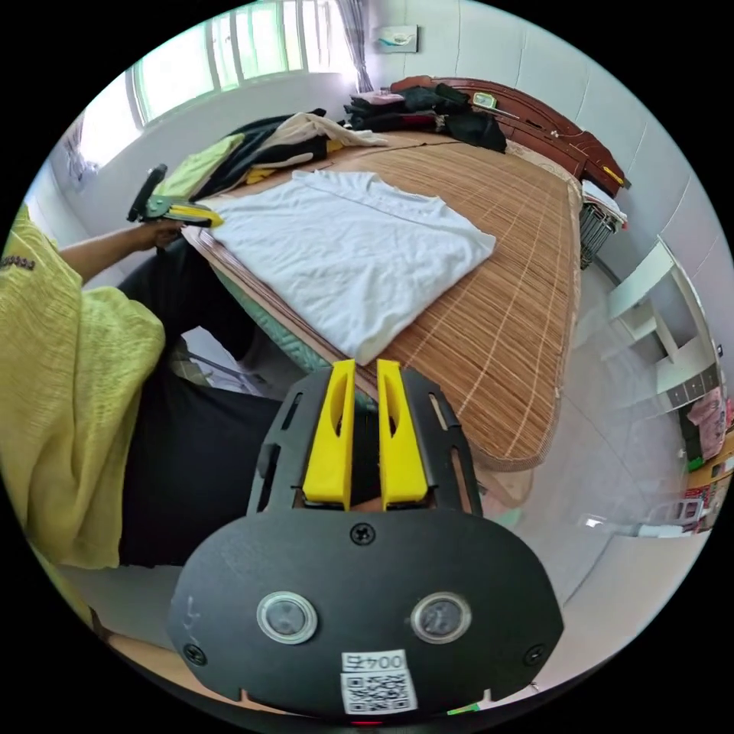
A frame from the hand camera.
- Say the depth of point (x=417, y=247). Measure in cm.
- 28.1 centimetres
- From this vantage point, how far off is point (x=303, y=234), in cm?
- 28.4 centimetres
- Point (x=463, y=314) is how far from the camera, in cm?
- 23.9 centimetres
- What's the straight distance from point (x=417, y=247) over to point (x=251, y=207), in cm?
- 36.8 centimetres
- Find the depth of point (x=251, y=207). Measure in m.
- 0.333 metres
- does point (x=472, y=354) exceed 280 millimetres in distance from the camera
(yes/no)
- no
